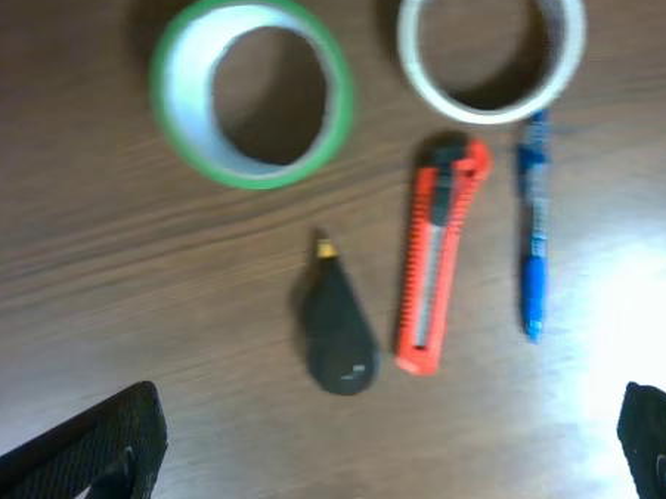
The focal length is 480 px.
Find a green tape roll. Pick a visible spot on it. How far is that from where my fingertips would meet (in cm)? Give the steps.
Where the fingertips would meet: pixel (395, 407), depth ≈ 9.5 cm
Green tape roll: pixel (228, 14), depth ≈ 22.3 cm
Forward = object depth - fingertip depth = 22.3 - 9.5 = 12.8 cm
Right of the fingertips ≈ -7.8 cm
Down from the fingertips ≈ -13.7 cm
Straight-line distance = √(forward² + right² + down²) = √(12.8² + (-7.8)² + (-13.7)²) = 20.3 cm
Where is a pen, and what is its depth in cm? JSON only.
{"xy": [533, 149], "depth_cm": 27.4}
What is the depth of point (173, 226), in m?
0.286
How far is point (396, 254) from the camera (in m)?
0.293
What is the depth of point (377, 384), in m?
0.313
